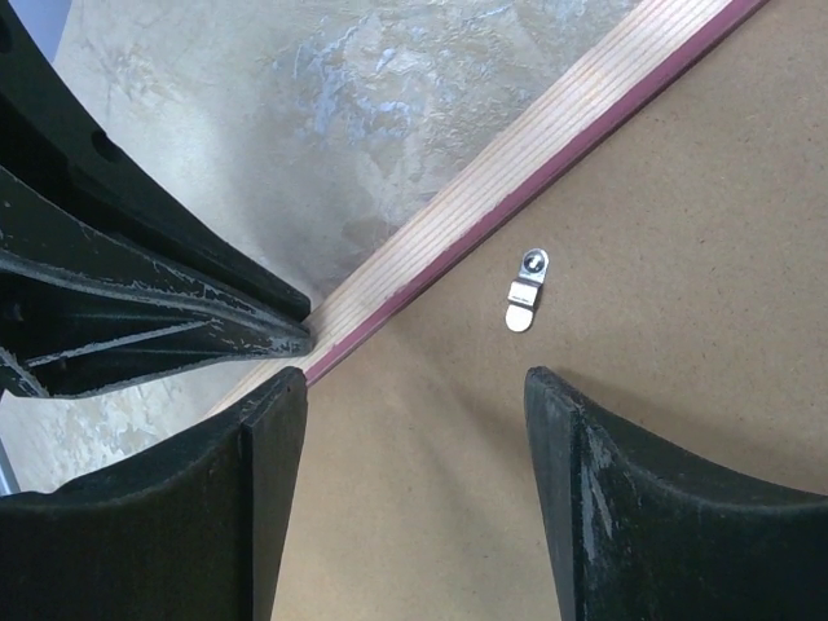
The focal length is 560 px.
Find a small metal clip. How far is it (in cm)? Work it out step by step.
Pixel: (527, 283)
Endpoints: (513, 331), (536, 249)
Size in the image = √((536 - 513)² + (331 - 249)²) = 85 px
Physical size ≈ 2.4 cm
Distance from the camera = focal length · physical size / size in the image = 560 · 2.4 / 85 = 15.8 cm
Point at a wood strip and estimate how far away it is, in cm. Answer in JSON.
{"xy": [672, 29], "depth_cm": 12.6}
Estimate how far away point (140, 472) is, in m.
0.078
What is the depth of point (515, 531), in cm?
16.4
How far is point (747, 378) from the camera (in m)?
0.129
